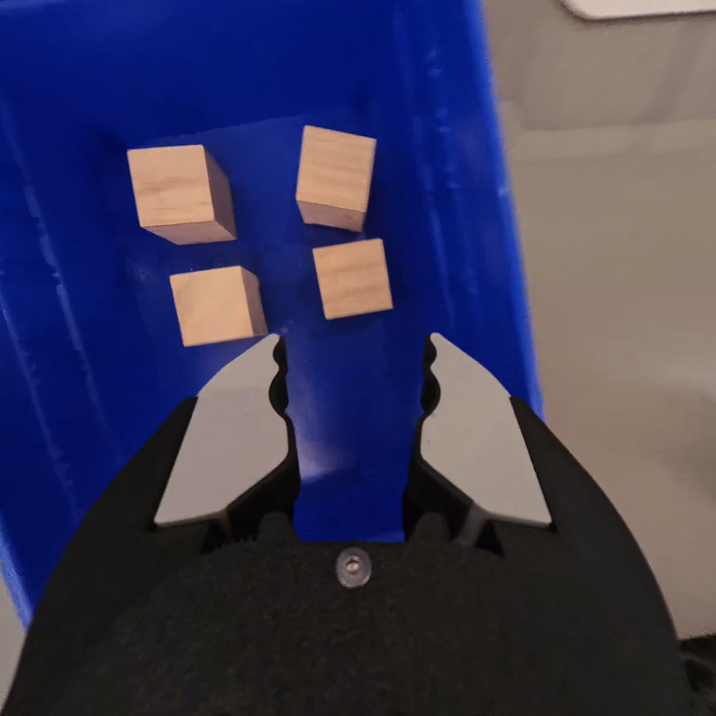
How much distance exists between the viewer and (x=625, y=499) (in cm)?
24.2

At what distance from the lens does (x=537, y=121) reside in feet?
0.679

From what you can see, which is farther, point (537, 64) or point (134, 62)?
point (537, 64)

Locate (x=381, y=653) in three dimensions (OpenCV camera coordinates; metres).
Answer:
(0.003, 0.040, 0.040)

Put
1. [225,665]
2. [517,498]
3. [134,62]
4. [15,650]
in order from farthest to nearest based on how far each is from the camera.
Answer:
[15,650] → [134,62] → [517,498] → [225,665]

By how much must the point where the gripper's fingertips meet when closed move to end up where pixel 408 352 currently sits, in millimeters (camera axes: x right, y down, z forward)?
(38, 6, 73)

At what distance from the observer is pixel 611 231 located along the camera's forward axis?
0.716 ft

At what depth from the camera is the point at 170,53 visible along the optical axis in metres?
0.144

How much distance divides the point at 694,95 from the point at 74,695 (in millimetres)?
394

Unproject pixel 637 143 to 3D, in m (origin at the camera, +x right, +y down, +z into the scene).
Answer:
(0.198, -0.152, 0.213)

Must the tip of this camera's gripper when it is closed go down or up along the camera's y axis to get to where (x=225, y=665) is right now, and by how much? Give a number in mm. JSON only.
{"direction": "down", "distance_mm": 50}

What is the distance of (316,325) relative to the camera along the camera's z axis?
21.0 centimetres

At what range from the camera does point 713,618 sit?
0.261 metres

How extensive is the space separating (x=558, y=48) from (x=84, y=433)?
37.0 cm

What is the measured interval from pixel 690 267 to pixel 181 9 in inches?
13.66

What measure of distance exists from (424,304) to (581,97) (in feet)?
0.600

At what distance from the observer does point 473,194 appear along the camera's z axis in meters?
0.124

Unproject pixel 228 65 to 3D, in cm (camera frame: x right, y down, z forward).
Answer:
(-6.7, -15.1, 15.5)

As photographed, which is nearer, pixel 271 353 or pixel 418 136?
pixel 271 353

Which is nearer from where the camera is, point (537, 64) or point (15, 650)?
point (537, 64)

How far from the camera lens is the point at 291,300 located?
207 mm

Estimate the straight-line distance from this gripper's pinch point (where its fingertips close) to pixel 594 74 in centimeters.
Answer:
25.5

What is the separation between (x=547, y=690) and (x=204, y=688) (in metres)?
0.043

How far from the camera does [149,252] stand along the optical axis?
19.8 cm

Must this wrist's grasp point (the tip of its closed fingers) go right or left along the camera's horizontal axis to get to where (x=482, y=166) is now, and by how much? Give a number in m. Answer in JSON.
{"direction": "right", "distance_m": 0.049}

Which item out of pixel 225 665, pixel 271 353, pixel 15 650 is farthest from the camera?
pixel 15 650

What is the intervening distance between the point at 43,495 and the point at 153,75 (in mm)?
205
